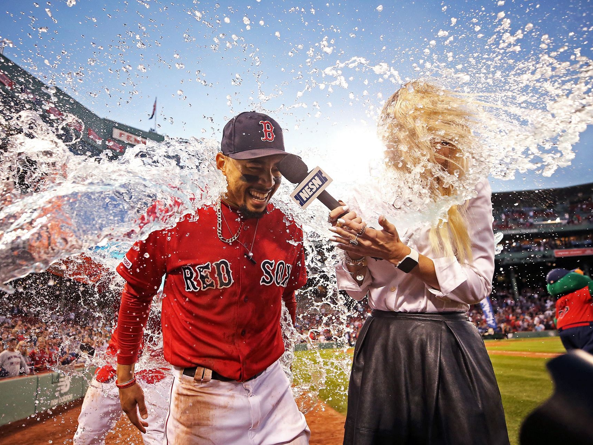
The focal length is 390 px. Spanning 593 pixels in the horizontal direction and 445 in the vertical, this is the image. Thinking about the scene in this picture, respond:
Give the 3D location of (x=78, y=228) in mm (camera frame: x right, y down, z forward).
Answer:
(-1137, 33, 2006)

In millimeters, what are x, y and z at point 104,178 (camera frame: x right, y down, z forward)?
(-1106, -251, 2213)

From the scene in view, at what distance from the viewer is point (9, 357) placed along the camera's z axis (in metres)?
7.78

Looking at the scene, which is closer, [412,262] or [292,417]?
[412,262]

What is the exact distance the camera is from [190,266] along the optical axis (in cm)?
215

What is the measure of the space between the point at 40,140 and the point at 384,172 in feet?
7.23

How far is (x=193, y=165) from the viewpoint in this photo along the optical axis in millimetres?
2423

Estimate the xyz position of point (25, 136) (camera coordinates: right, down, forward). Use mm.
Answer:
(-1838, -585, 2600)

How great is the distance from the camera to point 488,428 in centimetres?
145

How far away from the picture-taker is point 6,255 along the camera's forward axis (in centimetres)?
176

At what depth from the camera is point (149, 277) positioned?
7.31 feet

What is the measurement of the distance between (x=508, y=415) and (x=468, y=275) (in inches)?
214

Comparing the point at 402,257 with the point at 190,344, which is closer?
the point at 402,257

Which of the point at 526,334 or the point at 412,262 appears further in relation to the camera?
the point at 526,334

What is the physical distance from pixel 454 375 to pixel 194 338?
1.30 metres

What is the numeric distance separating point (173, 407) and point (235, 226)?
1.05 metres

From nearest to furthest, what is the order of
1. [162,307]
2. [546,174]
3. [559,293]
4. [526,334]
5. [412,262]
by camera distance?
[412,262] → [546,174] → [162,307] → [559,293] → [526,334]

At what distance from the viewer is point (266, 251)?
234 centimetres

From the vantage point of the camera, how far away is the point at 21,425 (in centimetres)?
687

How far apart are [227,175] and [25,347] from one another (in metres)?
9.17

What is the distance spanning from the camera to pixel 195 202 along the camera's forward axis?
7.41 ft

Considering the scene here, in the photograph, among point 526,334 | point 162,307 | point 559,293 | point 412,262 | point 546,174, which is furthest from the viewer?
point 526,334

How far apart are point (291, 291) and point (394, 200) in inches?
44.5
